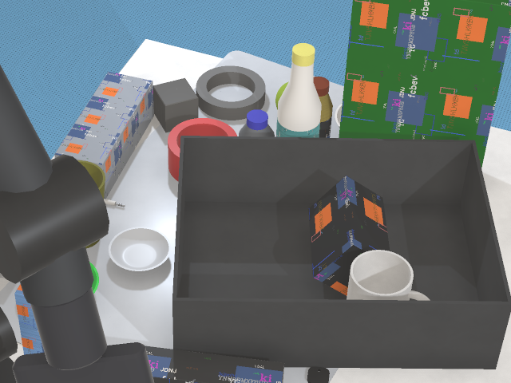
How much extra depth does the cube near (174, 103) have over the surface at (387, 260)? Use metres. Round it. approximately 0.3m
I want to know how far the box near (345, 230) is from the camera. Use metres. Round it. approximately 1.5m
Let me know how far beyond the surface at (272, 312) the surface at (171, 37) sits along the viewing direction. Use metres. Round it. approximately 2.0m
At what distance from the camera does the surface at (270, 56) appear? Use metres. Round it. approximately 3.4m
